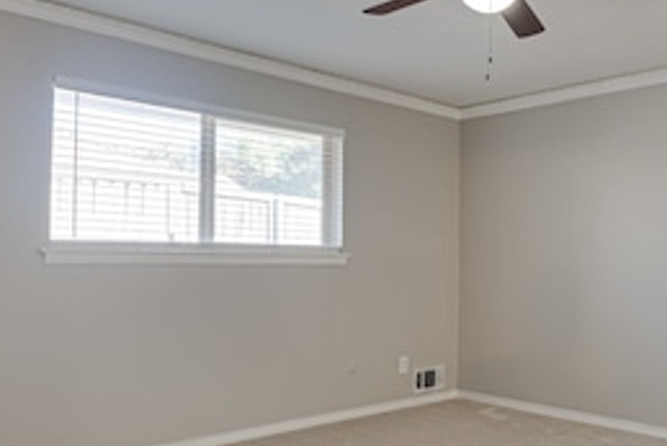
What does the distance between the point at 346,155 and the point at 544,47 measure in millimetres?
1645

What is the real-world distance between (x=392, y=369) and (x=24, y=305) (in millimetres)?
2544

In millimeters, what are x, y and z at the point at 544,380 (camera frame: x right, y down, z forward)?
(1589, 1172, 5047)

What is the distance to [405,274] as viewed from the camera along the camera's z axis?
5.44m

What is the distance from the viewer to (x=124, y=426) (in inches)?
162

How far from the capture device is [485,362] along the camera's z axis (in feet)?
18.1

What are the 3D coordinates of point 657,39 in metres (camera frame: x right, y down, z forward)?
(1.87, -1.05, 3.85)

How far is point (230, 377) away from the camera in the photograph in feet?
14.8

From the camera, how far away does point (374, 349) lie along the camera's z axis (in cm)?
523

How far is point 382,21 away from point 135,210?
1737mm

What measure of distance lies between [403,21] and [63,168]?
1.94 m

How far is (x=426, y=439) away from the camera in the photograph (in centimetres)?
439

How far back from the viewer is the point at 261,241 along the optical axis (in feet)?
15.7

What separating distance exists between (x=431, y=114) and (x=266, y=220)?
1.71m

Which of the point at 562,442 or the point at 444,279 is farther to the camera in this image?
the point at 444,279

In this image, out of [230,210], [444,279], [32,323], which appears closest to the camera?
[32,323]

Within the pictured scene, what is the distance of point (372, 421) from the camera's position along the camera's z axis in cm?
494

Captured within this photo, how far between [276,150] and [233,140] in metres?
0.32

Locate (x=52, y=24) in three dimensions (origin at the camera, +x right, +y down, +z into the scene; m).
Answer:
(-1.38, -1.01, 4.01)

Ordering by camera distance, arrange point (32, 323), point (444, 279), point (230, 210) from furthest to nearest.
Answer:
point (444, 279)
point (230, 210)
point (32, 323)

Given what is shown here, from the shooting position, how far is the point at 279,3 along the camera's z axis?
3.71 m
